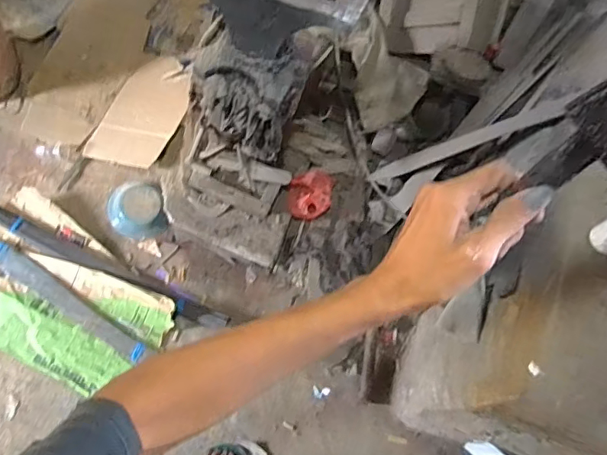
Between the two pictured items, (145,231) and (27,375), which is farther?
(145,231)

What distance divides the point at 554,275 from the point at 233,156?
925 millimetres

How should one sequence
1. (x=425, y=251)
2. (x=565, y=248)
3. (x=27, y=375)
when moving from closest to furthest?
1. (x=425, y=251)
2. (x=565, y=248)
3. (x=27, y=375)

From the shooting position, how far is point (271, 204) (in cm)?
159.4

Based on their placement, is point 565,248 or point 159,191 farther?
point 159,191

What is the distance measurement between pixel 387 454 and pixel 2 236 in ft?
4.531

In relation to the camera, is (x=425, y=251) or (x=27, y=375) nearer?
(x=425, y=251)

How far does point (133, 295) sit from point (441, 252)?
1.296 meters

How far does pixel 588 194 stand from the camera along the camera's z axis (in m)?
1.104

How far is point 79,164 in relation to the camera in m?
1.671

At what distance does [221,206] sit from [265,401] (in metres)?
0.619

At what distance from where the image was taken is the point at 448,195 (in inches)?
14.03

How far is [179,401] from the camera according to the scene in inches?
14.09

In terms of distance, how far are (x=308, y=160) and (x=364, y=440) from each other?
899 millimetres

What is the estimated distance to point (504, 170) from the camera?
0.364 m

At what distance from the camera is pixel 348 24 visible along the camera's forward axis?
1020 mm

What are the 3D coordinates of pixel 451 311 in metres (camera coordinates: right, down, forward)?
(0.349, 0.206, 1.259)

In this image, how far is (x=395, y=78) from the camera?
1695 mm

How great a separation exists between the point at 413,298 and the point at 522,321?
82.8cm

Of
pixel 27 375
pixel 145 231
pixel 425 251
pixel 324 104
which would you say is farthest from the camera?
pixel 324 104

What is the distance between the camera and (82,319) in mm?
1453

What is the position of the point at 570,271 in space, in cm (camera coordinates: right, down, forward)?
(50.0, 8.7, 103.3)

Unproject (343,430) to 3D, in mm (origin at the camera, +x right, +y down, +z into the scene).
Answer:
(114, 615, 1512)
